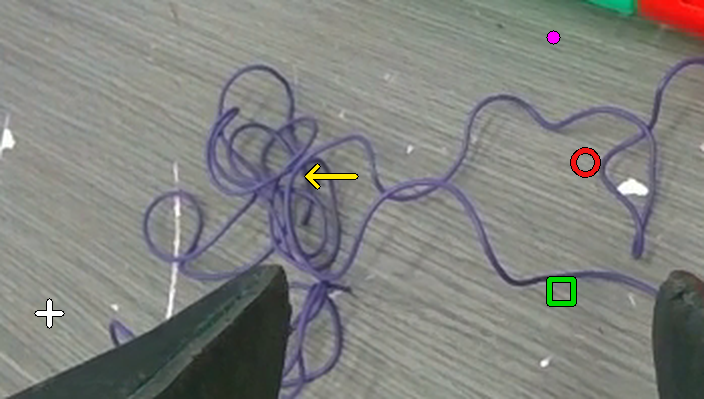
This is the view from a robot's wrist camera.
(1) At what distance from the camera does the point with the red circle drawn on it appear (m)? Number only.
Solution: 0.287
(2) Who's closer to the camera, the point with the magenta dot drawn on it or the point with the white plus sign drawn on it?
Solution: point with the magenta dot drawn on it
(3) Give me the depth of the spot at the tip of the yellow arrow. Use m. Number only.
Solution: 0.335
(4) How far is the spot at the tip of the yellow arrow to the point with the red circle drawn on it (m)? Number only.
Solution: 0.106
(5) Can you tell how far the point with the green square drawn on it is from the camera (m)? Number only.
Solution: 0.274
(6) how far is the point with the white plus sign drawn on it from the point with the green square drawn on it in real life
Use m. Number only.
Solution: 0.205
